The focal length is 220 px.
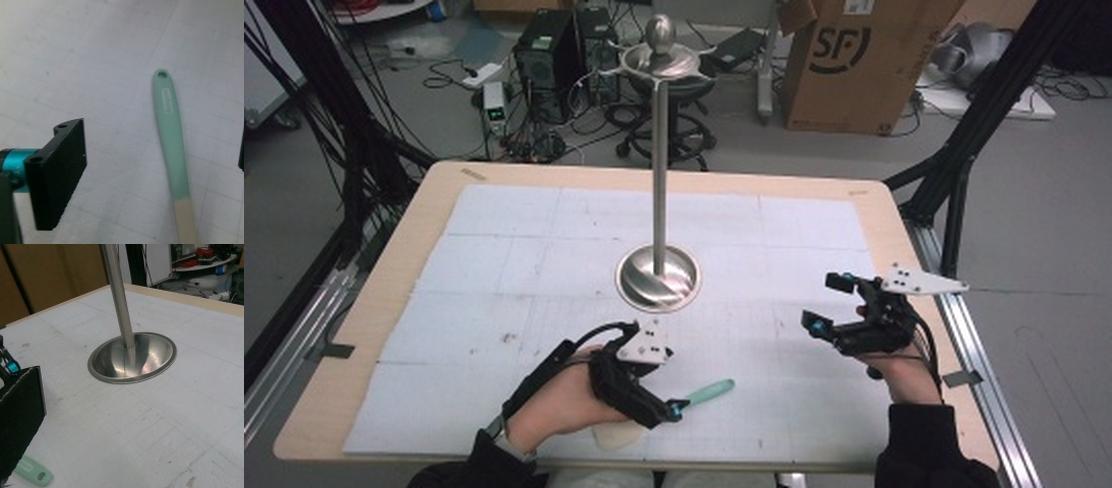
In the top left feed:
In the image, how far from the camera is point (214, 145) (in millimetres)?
158

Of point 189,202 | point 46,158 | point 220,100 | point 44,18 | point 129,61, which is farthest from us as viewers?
point 44,18

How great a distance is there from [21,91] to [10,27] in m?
0.083

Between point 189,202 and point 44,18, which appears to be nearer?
point 189,202

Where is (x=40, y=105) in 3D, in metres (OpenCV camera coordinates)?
(-0.064, -0.013, 0.179)

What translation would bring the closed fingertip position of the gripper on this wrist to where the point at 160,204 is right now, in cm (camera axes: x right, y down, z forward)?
(0.5, 4.6, 2.7)

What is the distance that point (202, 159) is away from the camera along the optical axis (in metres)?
0.153

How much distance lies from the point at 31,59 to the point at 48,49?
0.018 metres

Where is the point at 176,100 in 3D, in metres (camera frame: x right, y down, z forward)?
(0.044, -0.017, 0.173)

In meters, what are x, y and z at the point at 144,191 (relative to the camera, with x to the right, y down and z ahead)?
(0.015, 0.046, 0.144)

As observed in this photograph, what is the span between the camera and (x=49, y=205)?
0.072 metres

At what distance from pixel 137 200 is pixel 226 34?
184 millimetres

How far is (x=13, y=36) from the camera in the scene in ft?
0.720

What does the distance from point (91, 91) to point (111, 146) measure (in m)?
0.053

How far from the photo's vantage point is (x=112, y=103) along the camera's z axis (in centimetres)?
17.8

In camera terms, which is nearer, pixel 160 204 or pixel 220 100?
pixel 160 204

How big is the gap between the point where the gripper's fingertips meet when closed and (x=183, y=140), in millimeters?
55

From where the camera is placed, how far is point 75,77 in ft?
0.631

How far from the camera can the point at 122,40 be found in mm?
214

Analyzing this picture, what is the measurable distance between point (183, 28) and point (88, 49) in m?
0.099

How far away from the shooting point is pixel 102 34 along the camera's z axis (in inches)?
8.56

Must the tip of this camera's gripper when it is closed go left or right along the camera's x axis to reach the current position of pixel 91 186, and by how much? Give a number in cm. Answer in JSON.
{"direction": "left", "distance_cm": 4.0}

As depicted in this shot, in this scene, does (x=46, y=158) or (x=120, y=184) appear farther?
(x=120, y=184)

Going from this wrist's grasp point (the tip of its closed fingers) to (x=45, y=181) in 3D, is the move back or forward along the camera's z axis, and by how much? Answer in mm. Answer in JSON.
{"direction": "back", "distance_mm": 41}

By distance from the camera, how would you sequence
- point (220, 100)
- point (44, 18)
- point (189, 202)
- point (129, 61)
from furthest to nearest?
point (44, 18)
point (129, 61)
point (220, 100)
point (189, 202)

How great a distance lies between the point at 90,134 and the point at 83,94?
1.45 inches

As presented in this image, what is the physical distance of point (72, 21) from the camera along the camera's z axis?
0.228 m
